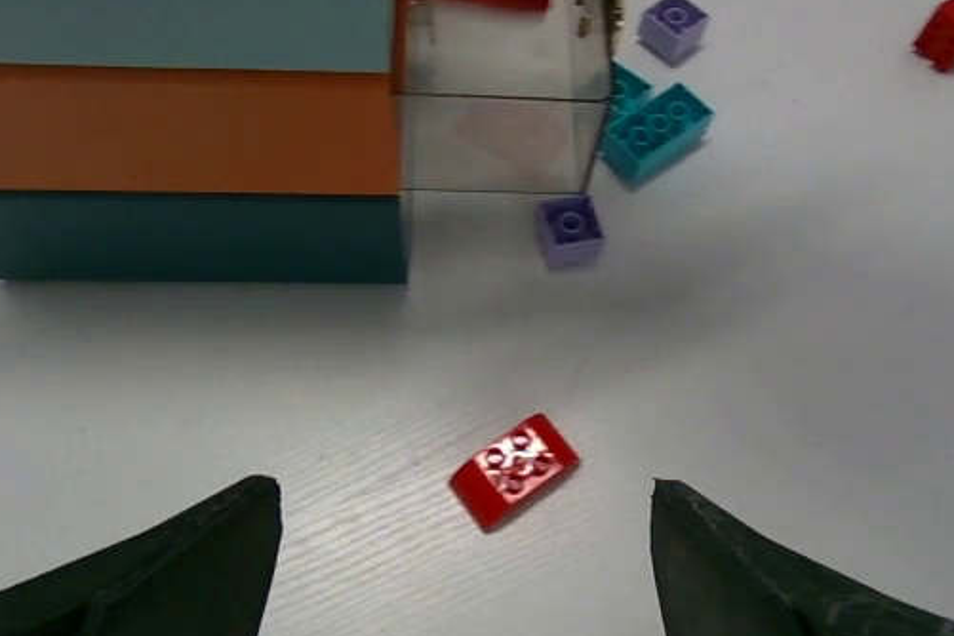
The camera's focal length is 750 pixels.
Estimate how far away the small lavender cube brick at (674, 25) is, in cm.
50.0
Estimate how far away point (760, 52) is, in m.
0.50
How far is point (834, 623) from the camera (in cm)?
7.6
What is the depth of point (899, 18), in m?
0.52
